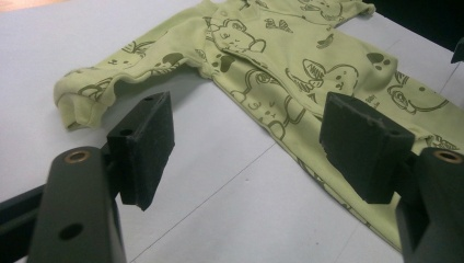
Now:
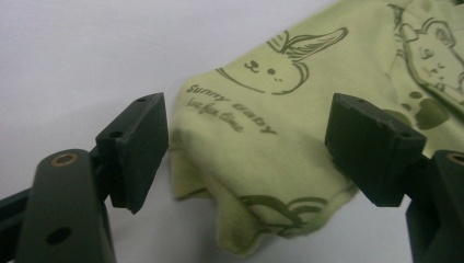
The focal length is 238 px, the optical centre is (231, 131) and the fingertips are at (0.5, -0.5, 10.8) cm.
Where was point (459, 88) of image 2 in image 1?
[248, 48]
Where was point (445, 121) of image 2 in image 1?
[232, 63]
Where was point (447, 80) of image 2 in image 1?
[239, 46]
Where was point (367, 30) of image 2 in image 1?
[184, 31]
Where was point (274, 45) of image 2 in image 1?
[126, 49]
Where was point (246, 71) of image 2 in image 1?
[109, 65]
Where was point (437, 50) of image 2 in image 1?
[233, 33]
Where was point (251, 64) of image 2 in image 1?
[112, 61]
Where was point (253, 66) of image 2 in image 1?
[113, 61]
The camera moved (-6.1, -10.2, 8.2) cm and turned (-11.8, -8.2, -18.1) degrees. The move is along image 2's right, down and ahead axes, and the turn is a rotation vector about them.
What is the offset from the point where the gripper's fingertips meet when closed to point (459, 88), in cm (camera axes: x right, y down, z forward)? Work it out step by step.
Same point in image 1: (248, 48)
Lens distortion: small
Corrected for the turn = (248, 48) rotated by (11.8, 8.2, 18.1) degrees = (323, 2)
Shift in x = 323 − 459 = -136 px
Pixels from centre = 323 − 231 = 92 px
Depth = (focal length × move right − pixels from centre × move ahead) ÷ shift = (238 × (-6.1) − 92 × 8.2) ÷ (-136) = (-1451.8 − 754.4) ÷ (-136) = -2206.2 ÷ (-136) = 16.2 cm
Right of the camera = (x − centre x) × depth ÷ focal length = (459 − 231) × 16.2 ÷ 238 = 15.5 cm
Down from the camera = (y − centre y) × depth ÷ focal length = (88 − 131) × 16.2 ÷ 238 = -2.9 cm
From the fingertips = (right, down, depth) − fingertips = (15.5, -2.9, 16.2) − (0.5, -0.5, 10.8) = (15.0, -2.4, 5.4) cm
Between the fingers? no
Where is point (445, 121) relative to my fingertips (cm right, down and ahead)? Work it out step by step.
Same point in image 1: (232, 63)
Lens distortion: small
Corrected for the turn = (232, 63) rotated by (11.8, 8.2, 18.1) degrees = (299, 15)
Shift in x = 299 − 445 = -146 px
Pixels from centre = 299 − 231 = 68 px
Depth = (focal length × move right − pixels from centre × move ahead) ÷ shift = (238 × (-6.1) − 68 × 8.2) ÷ (-146) = (-1451.8 − 557.6) ÷ (-146) = -2009.4 ÷ (-146) = 13.8 cm
Right of the camera = (x − centre x) × depth ÷ focal length = (445 − 231) × 13.8 ÷ 238 = 12.4 cm
Down from the camera = (y − centre y) × depth ÷ focal length = (121 − 131) × 13.8 ÷ 238 = -0.6 cm
From the fingertips = (right, down, depth) − fingertips = (12.4, -0.6, 13.8) − (0.5, -0.5, 10.8) = (11.9, -0.1, 3.0) cm
Between the fingers? no
